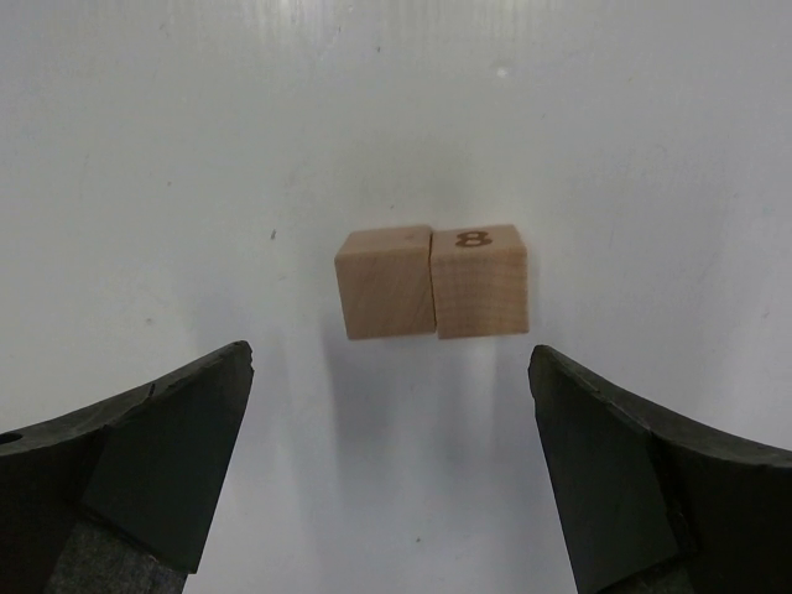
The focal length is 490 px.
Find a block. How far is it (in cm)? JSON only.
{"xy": [384, 272], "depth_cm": 15.3}
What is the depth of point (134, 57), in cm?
16.1
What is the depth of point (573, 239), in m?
0.173
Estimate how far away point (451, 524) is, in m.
0.231
